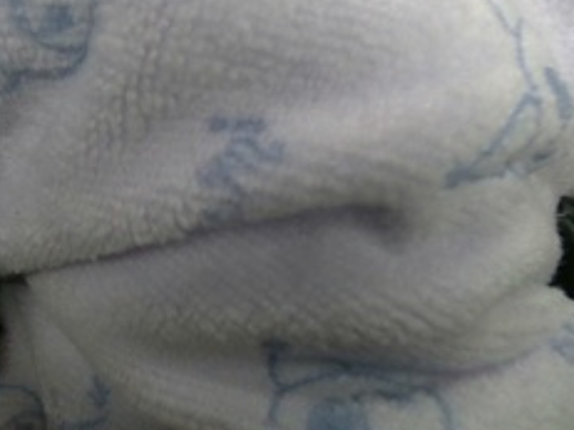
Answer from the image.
How far away from the viewer does the spot at pixel column 180, row 379 sit? 0.069 m
How much distance separates the camera from the spot at pixel column 249, row 334? 0.067 m
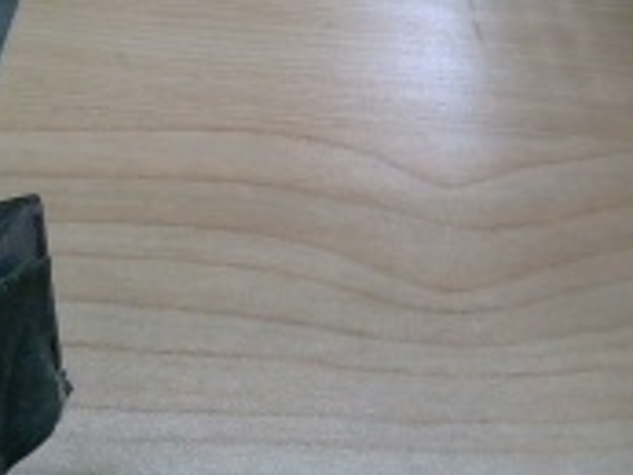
How far away from the viewer does the spot at pixel column 214, row 294 sit? 0.133 m
How much distance separates the camera from the spot at pixel column 371, row 411? 0.123 m
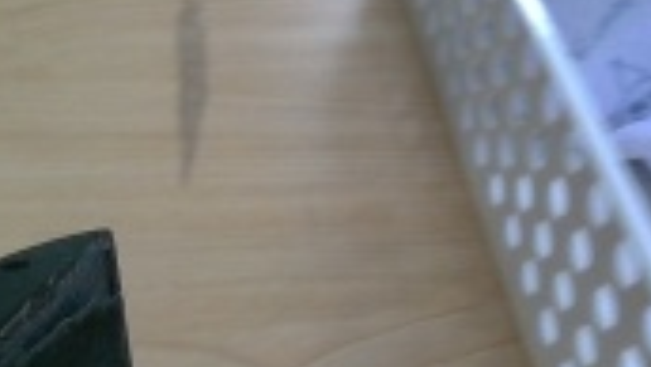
How far away from the viewer does the spot at pixel column 32, row 236 sit? 0.232 m
How much distance separates the camera from the basket @ column 558, row 304? 0.184 m
